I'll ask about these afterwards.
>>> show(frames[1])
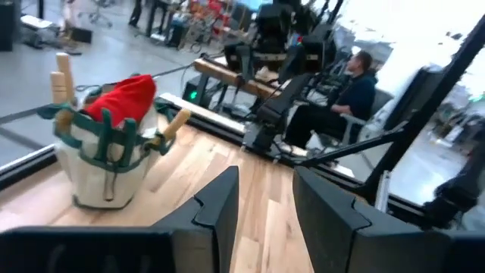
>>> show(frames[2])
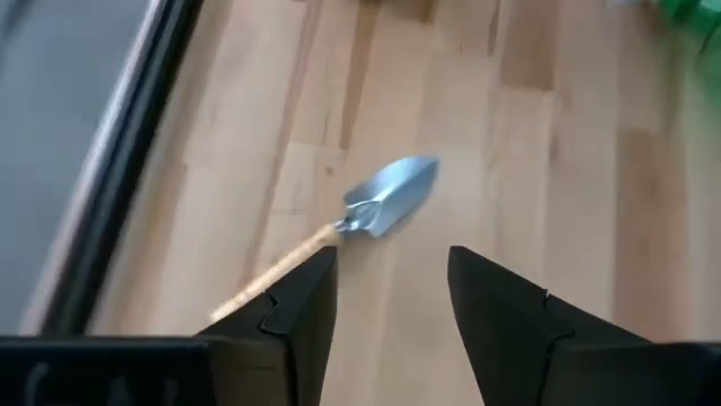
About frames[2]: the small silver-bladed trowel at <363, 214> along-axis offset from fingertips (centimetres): 12.6
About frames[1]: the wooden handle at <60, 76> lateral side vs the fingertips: left
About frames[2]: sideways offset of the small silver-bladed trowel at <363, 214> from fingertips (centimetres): left by 1.1
